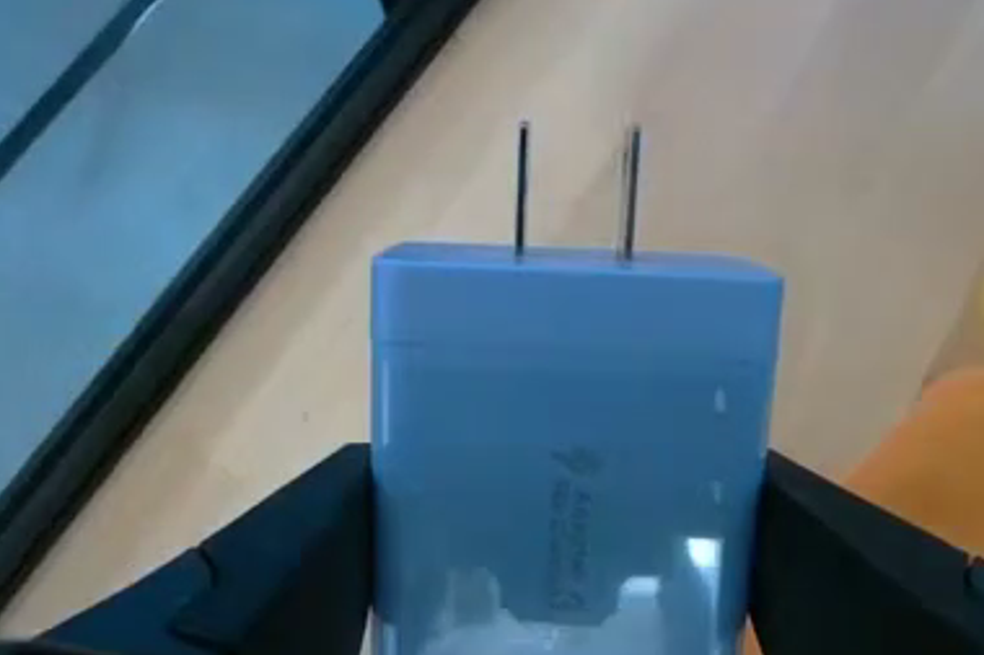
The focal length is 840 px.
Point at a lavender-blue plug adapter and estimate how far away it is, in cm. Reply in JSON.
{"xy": [576, 485], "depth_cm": 9.3}
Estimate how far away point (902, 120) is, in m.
0.325
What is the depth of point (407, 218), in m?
0.350
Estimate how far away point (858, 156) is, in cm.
32.3
